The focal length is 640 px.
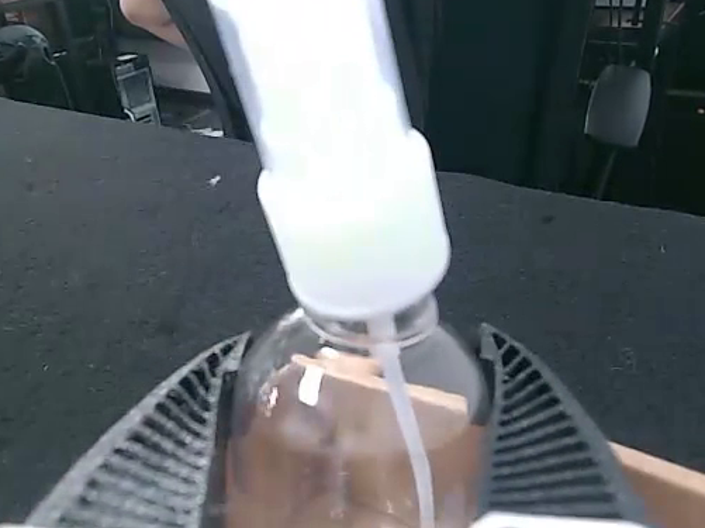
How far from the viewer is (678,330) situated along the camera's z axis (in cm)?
23.4

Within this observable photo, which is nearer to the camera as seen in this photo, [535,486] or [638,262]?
[535,486]

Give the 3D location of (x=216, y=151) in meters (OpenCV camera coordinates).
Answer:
(-0.082, -0.068, 0.381)

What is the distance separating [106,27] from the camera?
1.594 m

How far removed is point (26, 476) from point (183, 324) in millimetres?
76

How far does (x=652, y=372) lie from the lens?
0.218m

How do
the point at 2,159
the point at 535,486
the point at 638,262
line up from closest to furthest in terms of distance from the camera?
the point at 535,486
the point at 638,262
the point at 2,159

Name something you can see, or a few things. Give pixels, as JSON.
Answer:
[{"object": "capped bottle", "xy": [344, 248]}]

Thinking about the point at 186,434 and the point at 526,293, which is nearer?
the point at 186,434

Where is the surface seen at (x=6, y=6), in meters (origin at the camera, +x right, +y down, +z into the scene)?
(-0.768, -0.571, 1.392)

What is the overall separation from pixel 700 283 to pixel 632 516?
0.199 meters

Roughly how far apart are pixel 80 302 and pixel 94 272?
21 millimetres

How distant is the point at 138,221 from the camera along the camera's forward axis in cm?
32.1

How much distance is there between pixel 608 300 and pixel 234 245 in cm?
16.2

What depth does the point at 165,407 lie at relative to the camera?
100 mm

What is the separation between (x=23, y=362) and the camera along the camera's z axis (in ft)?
0.797

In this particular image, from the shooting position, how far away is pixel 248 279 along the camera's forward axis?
0.275m

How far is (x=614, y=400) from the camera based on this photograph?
8.28 inches
